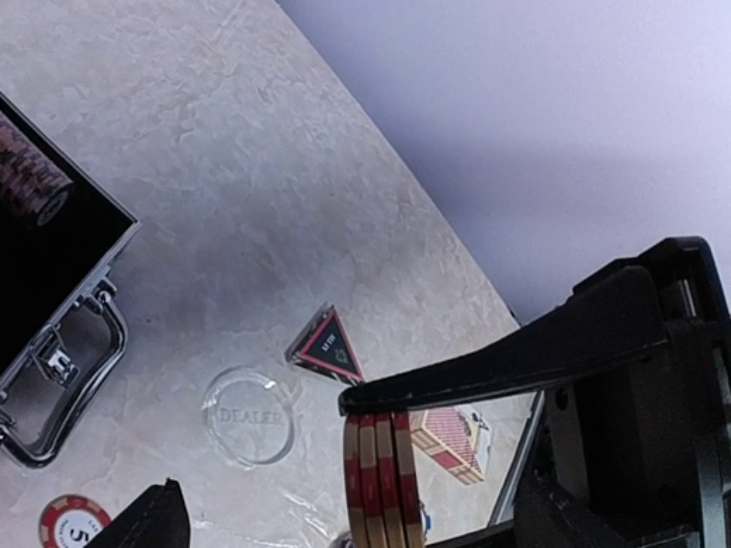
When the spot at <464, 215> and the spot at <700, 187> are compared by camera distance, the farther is the spot at <464, 215>.
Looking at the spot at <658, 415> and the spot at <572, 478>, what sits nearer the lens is the spot at <658, 415>.
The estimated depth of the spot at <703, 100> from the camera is 49.3 centimetres.
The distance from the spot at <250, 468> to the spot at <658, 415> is 24.5 centimetres.
